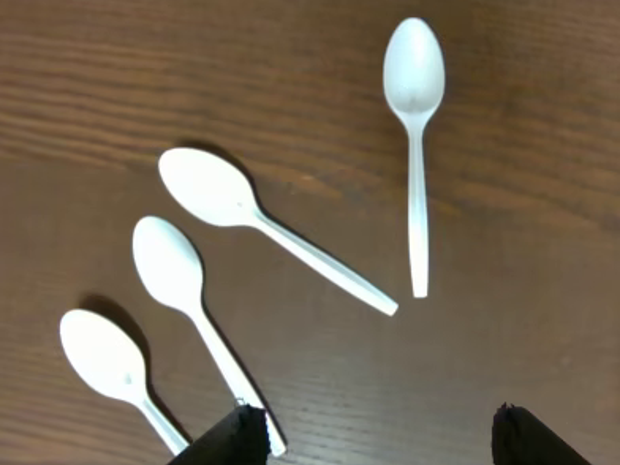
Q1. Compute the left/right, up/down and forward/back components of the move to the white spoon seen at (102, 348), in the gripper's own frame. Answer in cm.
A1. Left: 16.5 cm, down: 11.7 cm and forward: 18.1 cm

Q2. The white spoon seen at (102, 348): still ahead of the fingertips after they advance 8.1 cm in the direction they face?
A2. Yes

